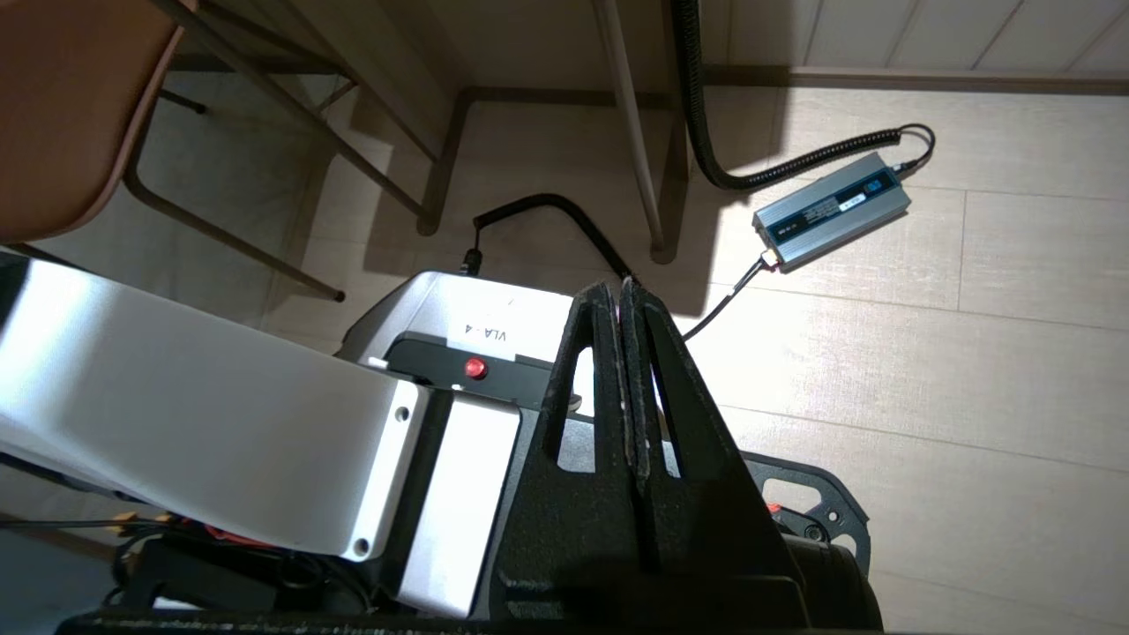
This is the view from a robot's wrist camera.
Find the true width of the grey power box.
0.108 m
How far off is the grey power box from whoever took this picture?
0.925 m
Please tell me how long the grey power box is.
0.225 m
